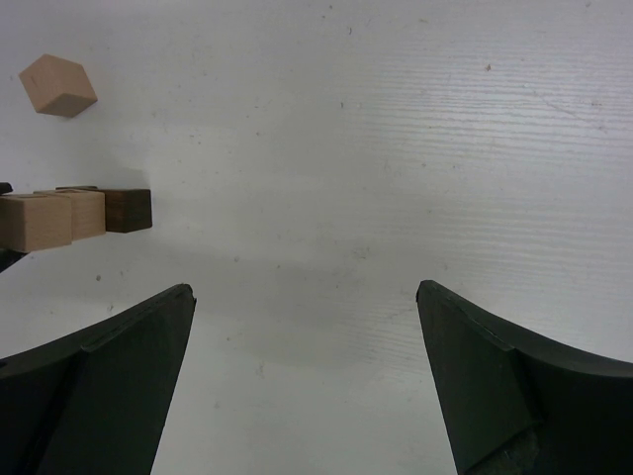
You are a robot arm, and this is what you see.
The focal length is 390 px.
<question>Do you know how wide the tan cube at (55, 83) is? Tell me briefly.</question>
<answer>Looks like 4.1 cm.</answer>
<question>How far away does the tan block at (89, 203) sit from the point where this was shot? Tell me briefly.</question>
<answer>The depth is 25.7 cm.</answer>
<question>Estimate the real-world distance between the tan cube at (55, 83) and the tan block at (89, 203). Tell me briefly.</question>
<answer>It's about 8.7 cm.</answer>
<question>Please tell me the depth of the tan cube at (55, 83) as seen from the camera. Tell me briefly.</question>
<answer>It's about 26.4 cm away.</answer>
